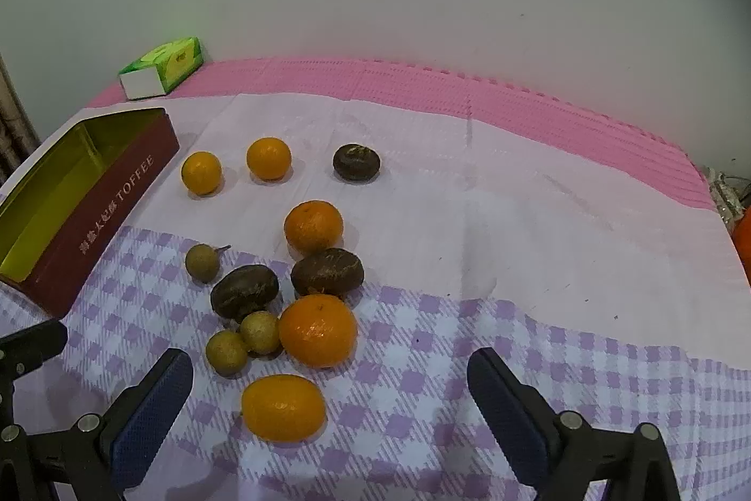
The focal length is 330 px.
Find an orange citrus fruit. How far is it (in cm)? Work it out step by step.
Position in the image: (313, 224)
Edge pixels: (285, 235), (341, 216)
Size in the image = sqrt((341 - 285)^2 + (235 - 216)^2) = 59 px
Actual size ≈ 3.7 cm
Distance from the camera = focal length * actual size / size in the image = 330 * 3.7 / 59 = 20.7 cm
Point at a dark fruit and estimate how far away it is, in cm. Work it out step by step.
Position in the image: (355, 163)
Edge pixels: (332, 162), (380, 162)
Size in the image = 380 - 332 = 48 px
Actual size ≈ 3.9 cm
Distance from the camera = focal length * actual size / size in the image = 330 * 3.9 / 48 = 26.8 cm
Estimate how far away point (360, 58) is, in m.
0.44
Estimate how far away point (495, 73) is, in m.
0.39
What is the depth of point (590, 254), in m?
0.21
